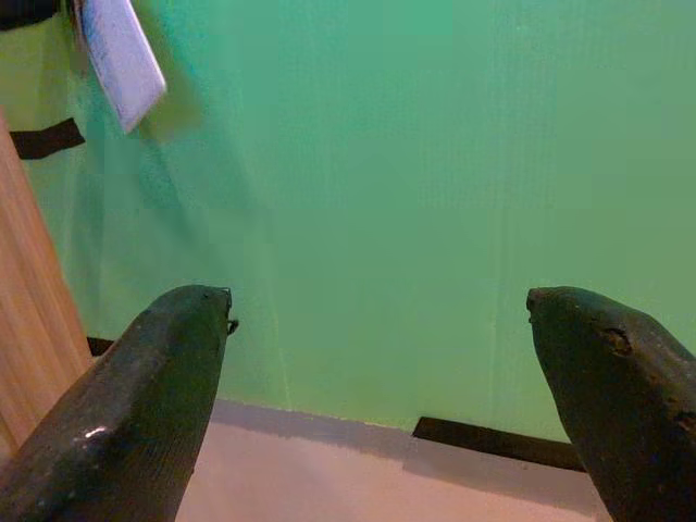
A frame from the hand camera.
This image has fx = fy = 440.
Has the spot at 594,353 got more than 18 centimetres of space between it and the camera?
no
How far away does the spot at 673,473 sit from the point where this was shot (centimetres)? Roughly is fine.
6 centimetres
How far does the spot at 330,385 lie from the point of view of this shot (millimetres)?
287 millimetres
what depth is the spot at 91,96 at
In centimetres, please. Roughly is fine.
25 centimetres
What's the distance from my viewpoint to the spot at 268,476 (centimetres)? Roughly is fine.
36 centimetres
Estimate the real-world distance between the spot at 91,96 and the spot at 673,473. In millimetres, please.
298 millimetres
